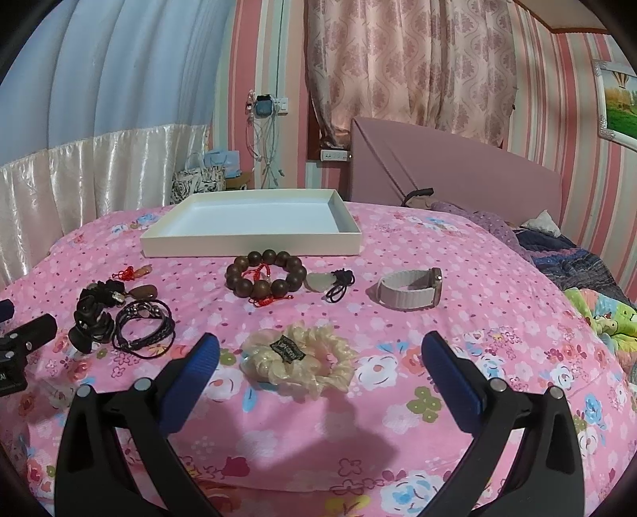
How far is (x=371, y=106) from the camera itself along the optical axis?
1135 millimetres

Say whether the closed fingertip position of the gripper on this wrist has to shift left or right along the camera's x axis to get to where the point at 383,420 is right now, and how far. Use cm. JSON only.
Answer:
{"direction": "right", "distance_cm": 4.3}

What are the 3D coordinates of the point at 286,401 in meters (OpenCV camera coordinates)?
(-0.023, 0.099, 0.152)

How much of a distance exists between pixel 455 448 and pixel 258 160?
140.5 centimetres

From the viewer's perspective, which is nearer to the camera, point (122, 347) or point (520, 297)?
point (122, 347)

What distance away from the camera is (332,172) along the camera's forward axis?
4.342ft

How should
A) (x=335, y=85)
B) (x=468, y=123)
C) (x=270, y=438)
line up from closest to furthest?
(x=270, y=438)
(x=335, y=85)
(x=468, y=123)

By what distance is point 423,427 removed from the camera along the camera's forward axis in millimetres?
130

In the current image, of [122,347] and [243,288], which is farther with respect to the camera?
[243,288]

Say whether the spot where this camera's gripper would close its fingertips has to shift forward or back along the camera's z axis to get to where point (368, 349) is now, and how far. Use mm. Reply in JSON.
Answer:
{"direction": "forward", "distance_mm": 70}

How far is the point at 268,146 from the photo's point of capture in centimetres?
122.3

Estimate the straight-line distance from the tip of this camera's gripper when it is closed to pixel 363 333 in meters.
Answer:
0.10

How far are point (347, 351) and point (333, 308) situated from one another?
89 mm

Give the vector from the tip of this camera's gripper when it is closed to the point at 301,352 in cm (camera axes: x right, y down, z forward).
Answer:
(-1.4, 3.3, 4.7)

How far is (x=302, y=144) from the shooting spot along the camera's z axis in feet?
4.05

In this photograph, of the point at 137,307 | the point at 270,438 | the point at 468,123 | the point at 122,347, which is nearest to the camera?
the point at 270,438

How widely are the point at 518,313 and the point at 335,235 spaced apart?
26.9 cm

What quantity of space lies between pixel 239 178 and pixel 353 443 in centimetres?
118.5

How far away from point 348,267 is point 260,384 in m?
0.19

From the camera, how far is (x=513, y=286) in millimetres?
274

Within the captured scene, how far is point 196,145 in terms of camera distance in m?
1.14

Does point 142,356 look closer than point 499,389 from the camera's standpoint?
No

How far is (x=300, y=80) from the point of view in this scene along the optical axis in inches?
41.22

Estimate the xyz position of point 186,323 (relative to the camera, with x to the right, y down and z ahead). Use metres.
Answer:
(-0.129, 0.061, 0.210)

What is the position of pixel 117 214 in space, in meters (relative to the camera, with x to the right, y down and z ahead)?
(-0.539, -0.124, 0.484)

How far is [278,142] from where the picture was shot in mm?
1216

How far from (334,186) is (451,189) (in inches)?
27.72
